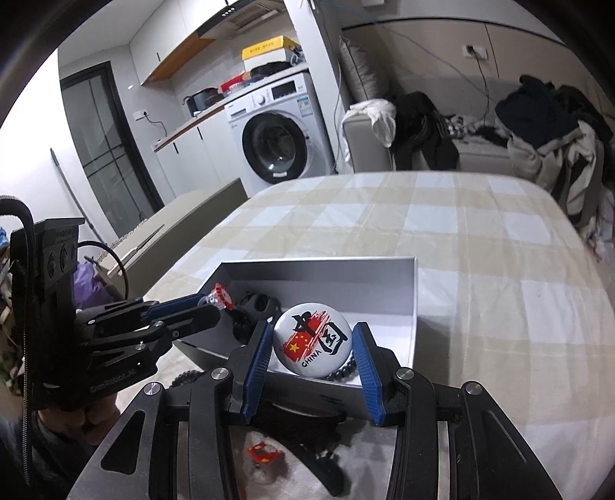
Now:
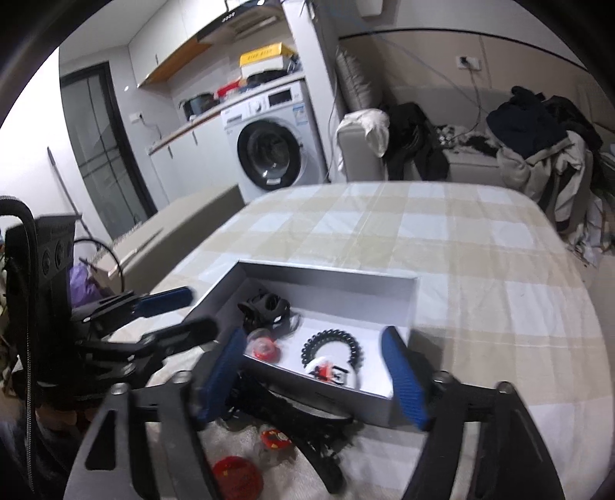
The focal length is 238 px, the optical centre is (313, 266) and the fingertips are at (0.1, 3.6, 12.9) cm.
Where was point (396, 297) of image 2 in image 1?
[397, 287]
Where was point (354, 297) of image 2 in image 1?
[349, 291]
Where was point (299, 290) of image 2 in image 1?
[291, 287]
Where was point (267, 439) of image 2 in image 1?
[255, 455]
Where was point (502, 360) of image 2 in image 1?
[515, 371]
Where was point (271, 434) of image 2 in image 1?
[258, 448]
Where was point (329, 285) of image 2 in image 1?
[322, 279]
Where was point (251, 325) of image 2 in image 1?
[241, 329]
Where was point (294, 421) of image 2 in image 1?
[280, 423]
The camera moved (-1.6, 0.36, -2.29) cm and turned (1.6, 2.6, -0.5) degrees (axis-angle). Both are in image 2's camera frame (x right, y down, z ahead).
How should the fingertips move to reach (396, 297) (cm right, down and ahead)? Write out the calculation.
Same point in image 1: (397, 287)
Lens distortion: small
With the camera's turn undone = (397, 287) rotated by (-1.6, -2.6, 0.5) degrees = (385, 294)
Disparity in x = 385 - 396 = -11 px
Pixels from centre = 385 - 313 = 72 px
Depth = (focal length * move right - pixels from centre * move ahead) / disparity = (238 * (-1.6) - 72 * (-2.29)) / (-11) = (-380.8 - (-164.88)) / (-11) = -215.92 / (-11) = 19.6 cm
Right of the camera ≈ 7.1 cm
Down from the camera ≈ 2.7 cm
Offset = (right, down, depth) - fingertips = (7.1, 2.7, 19.6) - (0.1, 3.6, 12.9) = (7.0, -0.9, 6.7) cm
Would closing now pinch that exact spot? no
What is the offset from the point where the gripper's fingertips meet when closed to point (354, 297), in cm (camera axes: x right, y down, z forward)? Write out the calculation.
Same point in image 1: (349, 291)
Lens distortion: small
With the camera's turn undone = (349, 291) rotated by (-1.6, -2.6, 0.5) degrees = (338, 298)
Disparity in x = 338 - 354 = -16 px
Pixels from centre = 338 - 313 = 25 px
Depth = (focal length * move right - pixels from centre * move ahead) / disparity = (238 * (-1.6) - 25 * (-2.29)) / (-16) = (-380.8 - (-57.25)) / (-16) = -323.55 / (-16) = 20.2 cm
Right of the camera = (x - centre x) * depth / focal length = (354 - 313) * 20.2 / 238 = 3.5 cm
Down from the camera = (y - centre y) * depth / focal length = (297 - 266) * 20.2 / 238 = 2.6 cm
Offset = (right, down, depth) - fingertips = (3.5, 2.6, 20.2) - (0.1, 3.6, 12.9) = (3.4, -1.0, 7.3) cm
Would closing now pinch that exact spot? no
